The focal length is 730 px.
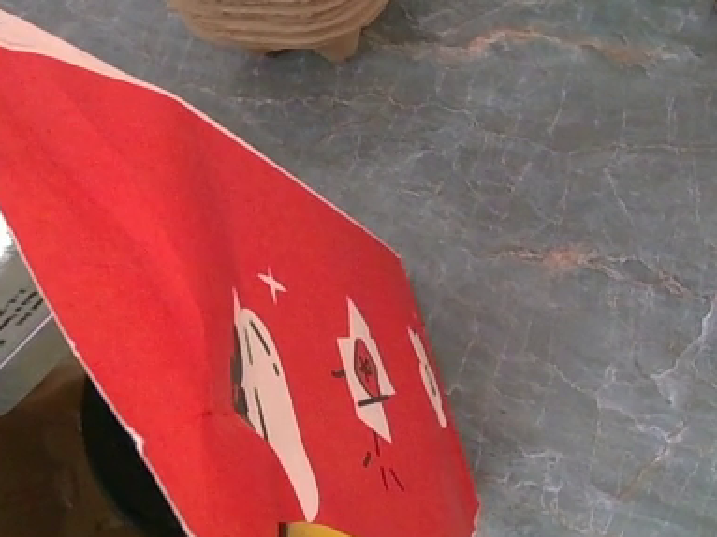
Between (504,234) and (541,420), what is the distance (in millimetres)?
83

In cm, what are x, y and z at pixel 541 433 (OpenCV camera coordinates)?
(7.6, 6.9, 31.4)

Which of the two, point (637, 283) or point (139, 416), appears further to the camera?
point (637, 283)

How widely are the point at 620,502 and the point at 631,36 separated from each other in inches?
8.12

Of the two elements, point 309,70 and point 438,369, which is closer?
point 438,369

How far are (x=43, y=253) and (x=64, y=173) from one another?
1.2 centimetres

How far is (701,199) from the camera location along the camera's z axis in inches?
12.83

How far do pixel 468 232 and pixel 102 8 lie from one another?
0.25 m

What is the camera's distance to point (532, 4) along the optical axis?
0.36m

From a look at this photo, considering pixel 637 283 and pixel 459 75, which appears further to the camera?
pixel 459 75

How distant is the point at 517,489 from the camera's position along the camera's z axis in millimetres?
310

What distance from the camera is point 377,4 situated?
1.024 feet

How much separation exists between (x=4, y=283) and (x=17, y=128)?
19mm

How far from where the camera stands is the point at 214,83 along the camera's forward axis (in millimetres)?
384

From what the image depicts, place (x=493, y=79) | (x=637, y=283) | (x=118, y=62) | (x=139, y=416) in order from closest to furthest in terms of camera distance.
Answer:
(x=139, y=416), (x=637, y=283), (x=493, y=79), (x=118, y=62)

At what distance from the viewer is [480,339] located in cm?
32.7

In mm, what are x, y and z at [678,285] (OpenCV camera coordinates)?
(132, 7, 319)

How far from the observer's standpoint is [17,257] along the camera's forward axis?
0.258 ft

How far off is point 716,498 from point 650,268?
0.10 metres

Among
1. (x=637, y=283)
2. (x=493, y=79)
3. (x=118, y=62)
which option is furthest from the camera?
(x=118, y=62)

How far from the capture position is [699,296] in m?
0.32

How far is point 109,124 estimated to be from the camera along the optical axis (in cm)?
8.7

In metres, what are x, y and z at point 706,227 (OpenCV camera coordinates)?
(0.145, -0.017, 0.323)
